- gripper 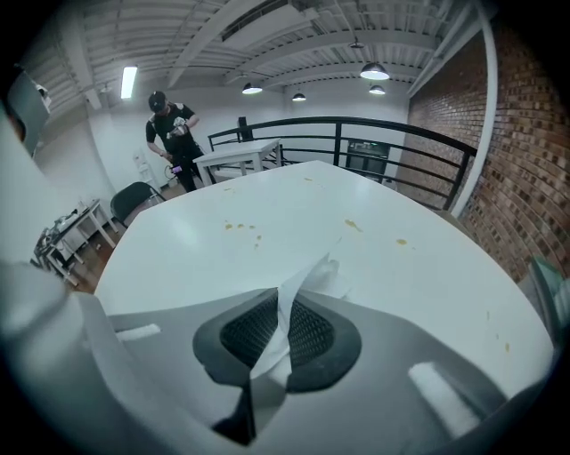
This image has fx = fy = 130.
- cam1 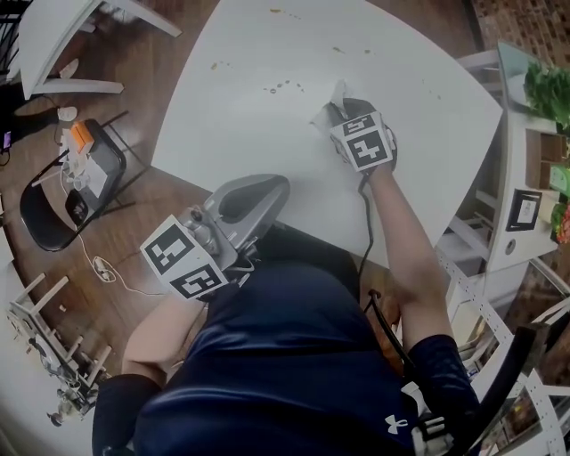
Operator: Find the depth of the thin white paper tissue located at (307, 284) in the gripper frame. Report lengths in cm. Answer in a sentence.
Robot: The camera is separated from the thin white paper tissue located at (307, 284) in the gripper frame by 9.8 cm.
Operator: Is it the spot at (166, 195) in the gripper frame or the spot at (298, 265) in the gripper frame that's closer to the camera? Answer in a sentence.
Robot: Of the spot at (166, 195) in the gripper frame and the spot at (298, 265) in the gripper frame, the lower depth value goes to the spot at (298, 265) in the gripper frame.
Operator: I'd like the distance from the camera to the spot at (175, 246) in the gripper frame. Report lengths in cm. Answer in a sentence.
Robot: The spot at (175, 246) in the gripper frame sits 16.4 cm from the camera.
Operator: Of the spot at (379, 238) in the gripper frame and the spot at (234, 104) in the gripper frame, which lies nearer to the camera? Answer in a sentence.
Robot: Comparing the spot at (379, 238) in the gripper frame with the spot at (234, 104) in the gripper frame, the nearer to the camera is the spot at (379, 238) in the gripper frame.
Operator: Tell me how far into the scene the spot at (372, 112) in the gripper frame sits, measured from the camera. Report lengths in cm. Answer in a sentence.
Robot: From where the picture was taken, the spot at (372, 112) in the gripper frame is about 340.6 cm away.
